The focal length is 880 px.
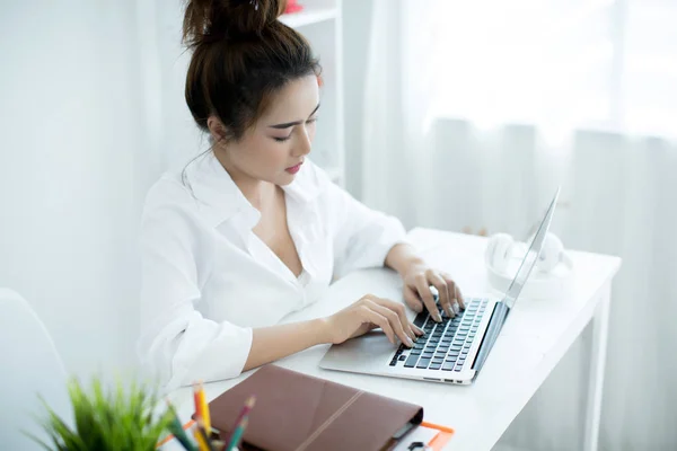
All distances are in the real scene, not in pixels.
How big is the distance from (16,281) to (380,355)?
99 cm

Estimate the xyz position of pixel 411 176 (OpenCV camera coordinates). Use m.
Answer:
(0.22, -0.15, 2.66)

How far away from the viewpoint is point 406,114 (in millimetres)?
2602

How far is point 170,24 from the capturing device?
213 centimetres

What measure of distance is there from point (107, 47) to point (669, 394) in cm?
171

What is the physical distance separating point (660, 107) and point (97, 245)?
147 cm

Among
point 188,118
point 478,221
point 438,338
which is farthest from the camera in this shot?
point 478,221

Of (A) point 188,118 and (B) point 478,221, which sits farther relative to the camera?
(B) point 478,221

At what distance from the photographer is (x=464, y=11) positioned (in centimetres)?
245

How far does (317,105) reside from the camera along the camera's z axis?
1.60 metres

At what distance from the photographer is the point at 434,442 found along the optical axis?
120 cm

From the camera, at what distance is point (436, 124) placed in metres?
2.59

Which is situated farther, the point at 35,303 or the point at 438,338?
the point at 35,303

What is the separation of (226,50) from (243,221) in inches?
12.4

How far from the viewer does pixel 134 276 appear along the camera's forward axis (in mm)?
2312

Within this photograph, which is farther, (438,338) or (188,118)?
(188,118)

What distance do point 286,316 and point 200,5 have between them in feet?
1.95

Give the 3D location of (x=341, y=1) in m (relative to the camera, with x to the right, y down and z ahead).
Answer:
(0.01, -0.66, 2.59)

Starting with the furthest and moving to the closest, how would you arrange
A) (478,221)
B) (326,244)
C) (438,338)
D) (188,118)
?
(478,221), (188,118), (326,244), (438,338)

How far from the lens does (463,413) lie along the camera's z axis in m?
1.28

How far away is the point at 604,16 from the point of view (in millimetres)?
2244

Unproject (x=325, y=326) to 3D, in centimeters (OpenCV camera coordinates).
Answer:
(-2, 17, 147)

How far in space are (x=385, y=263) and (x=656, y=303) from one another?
2.94ft
